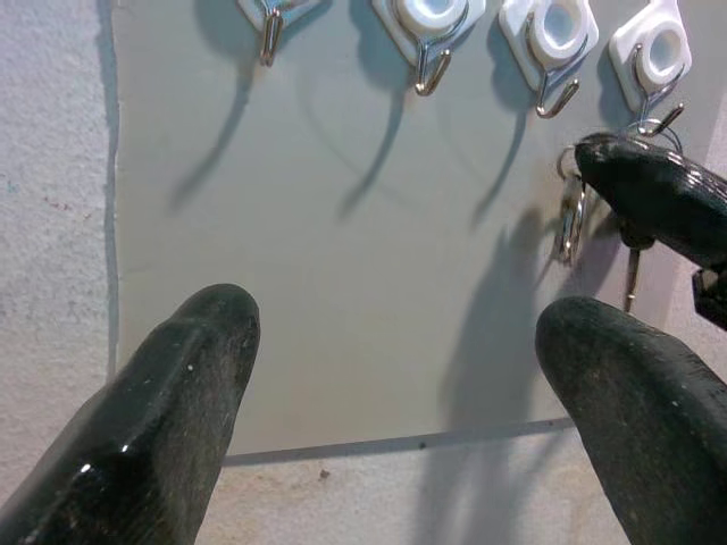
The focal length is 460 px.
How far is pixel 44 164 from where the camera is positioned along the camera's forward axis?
16.0 cm

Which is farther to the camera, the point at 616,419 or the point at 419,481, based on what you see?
the point at 419,481

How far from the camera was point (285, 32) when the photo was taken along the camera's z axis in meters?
0.173

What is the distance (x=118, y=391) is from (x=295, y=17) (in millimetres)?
157

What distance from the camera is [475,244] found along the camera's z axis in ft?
0.739

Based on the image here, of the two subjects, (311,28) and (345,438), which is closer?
(311,28)

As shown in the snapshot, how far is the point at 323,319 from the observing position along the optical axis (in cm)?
20.8

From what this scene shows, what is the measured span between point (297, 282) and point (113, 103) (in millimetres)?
95

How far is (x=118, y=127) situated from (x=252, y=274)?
7.2 centimetres

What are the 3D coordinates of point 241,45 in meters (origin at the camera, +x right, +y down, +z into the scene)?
(-0.046, -0.083, 0.169)

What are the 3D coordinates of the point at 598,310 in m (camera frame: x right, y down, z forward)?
(0.045, 0.008, 0.090)

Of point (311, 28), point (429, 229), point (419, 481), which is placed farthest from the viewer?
point (419, 481)

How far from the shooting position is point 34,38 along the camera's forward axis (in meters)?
0.151

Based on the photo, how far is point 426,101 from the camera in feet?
0.656

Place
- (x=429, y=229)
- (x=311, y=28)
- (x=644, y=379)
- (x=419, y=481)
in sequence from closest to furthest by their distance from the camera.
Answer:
1. (x=644, y=379)
2. (x=311, y=28)
3. (x=429, y=229)
4. (x=419, y=481)

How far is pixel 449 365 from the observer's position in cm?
23.8

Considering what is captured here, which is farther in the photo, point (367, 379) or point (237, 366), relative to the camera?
point (367, 379)

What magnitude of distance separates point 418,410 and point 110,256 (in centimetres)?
16.0

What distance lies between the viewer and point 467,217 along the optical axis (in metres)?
0.220

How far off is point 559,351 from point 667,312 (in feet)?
0.787

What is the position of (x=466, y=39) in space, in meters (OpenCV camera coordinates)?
(0.043, -0.101, 0.199)

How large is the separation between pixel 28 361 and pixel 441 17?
0.210m

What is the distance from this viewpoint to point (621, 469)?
0.074 m
